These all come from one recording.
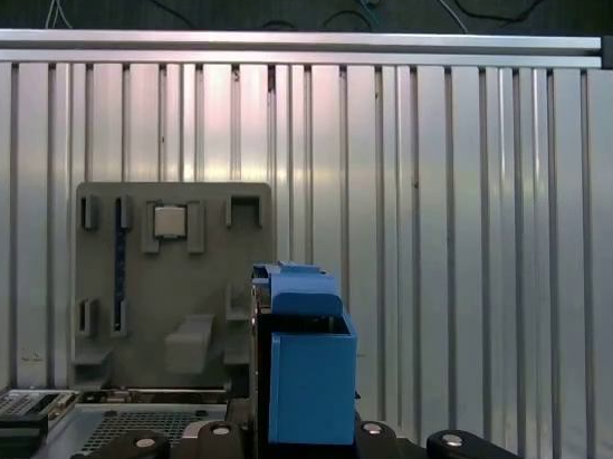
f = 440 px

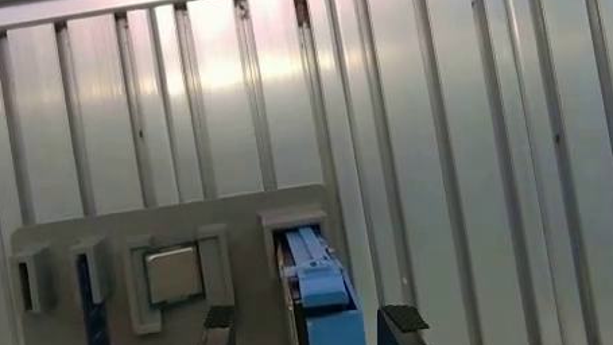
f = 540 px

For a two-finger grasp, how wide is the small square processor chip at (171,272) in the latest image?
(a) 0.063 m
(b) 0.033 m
(b) 0.033 m
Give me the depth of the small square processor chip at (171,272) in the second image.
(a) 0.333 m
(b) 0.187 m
(a) 0.333 m
